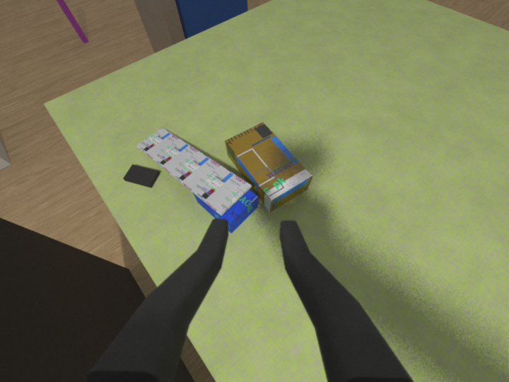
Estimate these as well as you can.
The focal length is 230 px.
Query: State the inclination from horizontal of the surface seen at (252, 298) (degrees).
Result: 0°
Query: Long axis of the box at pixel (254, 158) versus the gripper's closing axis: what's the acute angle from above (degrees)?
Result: 56°
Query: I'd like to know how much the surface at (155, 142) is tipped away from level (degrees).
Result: 12°
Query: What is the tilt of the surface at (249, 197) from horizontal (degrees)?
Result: 1°
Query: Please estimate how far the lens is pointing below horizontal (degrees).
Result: 61°
